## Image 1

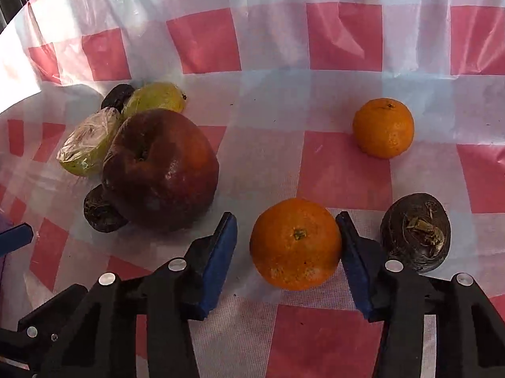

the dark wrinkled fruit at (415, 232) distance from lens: 99mm.
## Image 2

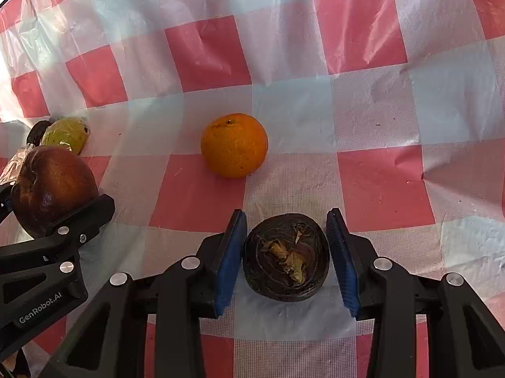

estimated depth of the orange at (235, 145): 128mm.
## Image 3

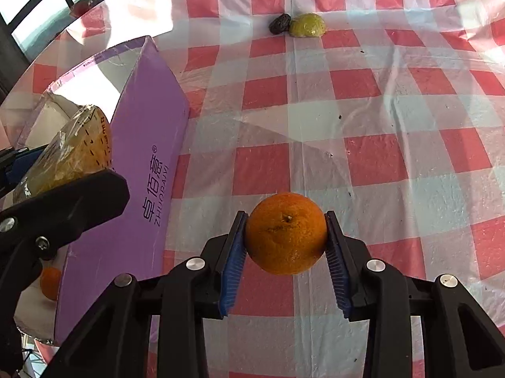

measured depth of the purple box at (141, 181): 179mm.
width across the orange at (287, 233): 35mm.
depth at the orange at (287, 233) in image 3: 95mm.
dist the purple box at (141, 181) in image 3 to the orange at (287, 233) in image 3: 147mm.
